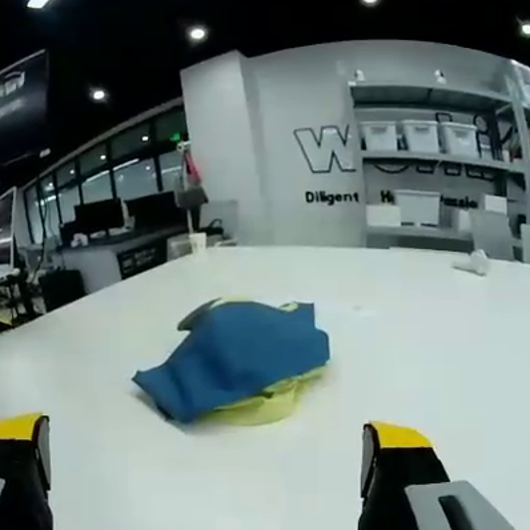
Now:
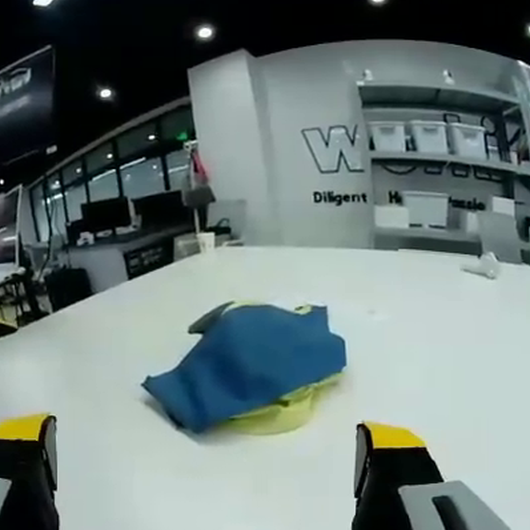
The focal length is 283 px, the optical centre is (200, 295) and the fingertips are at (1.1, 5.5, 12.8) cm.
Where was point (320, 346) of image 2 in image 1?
[304, 341]
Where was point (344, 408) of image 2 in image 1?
[329, 400]
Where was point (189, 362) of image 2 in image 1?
[177, 358]
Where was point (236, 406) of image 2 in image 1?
[221, 398]
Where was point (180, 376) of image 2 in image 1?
[168, 370]
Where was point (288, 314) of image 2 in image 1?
[273, 311]
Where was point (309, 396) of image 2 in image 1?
[293, 388]
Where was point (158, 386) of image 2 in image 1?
[148, 380]
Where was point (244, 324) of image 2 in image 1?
[230, 320]
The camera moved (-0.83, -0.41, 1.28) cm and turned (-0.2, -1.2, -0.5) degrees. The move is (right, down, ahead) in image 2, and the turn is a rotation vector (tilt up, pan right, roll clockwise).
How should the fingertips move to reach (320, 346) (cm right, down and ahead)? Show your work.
Same point in image 1: (304, 341)
Lens distortion: too large to triangulate
Depth ≈ 29.7 cm
Right of the camera ≈ 13.6 cm
Down from the camera ≈ 5.8 cm
Offset = (right, down, depth) - fingertips = (13.6, 5.8, 29.7) - (1.1, 5.5, 12.8) = (12.5, 0.3, 16.9) cm
Would the fingertips close on that exact spot? no
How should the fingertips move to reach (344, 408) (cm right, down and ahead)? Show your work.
Same point in image 1: (329, 400)
Lens distortion: too large to triangulate
Depth ≈ 25.2 cm
Right of the camera ≈ 15.1 cm
Down from the camera ≈ 11.8 cm
Offset = (right, down, depth) - fingertips = (15.1, 11.8, 25.2) - (1.1, 5.5, 12.8) = (14.0, 6.3, 12.4) cm
Would the fingertips close on that exact spot? no
